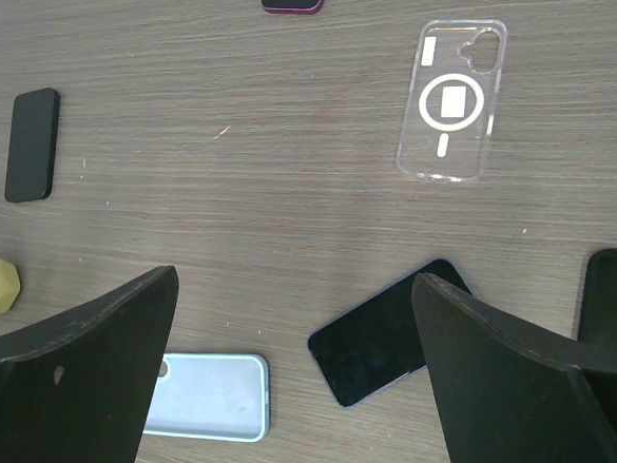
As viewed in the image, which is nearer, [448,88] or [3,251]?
[448,88]

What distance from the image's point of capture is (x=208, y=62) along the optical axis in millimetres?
465

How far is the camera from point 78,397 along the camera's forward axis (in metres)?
0.09

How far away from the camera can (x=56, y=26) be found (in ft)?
1.80

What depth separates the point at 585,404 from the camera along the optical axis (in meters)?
0.06

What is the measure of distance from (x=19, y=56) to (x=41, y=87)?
7.3cm

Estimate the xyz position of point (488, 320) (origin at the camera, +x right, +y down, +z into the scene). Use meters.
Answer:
(0.043, 0.021, 0.099)

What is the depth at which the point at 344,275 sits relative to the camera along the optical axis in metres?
0.38

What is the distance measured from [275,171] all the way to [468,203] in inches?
7.25

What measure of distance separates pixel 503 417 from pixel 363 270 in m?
0.29

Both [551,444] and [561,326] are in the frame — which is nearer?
[551,444]

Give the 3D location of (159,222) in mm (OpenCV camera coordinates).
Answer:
(-161, -10, 444)

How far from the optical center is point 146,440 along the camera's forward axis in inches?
15.85

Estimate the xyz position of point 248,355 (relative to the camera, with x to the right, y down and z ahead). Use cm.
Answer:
(-5.5, 11.5, 37.8)

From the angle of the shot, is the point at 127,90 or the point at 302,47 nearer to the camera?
the point at 302,47

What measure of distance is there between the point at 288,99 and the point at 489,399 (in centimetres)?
38.3

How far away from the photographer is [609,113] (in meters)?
0.34

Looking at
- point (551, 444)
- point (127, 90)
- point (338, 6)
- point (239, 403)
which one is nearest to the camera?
point (551, 444)

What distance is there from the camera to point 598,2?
359 mm

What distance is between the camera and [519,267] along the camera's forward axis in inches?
13.31

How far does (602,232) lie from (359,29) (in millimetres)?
289

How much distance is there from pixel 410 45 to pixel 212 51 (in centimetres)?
22.0

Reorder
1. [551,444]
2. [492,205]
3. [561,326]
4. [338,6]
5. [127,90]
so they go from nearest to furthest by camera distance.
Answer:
[551,444]
[561,326]
[492,205]
[338,6]
[127,90]
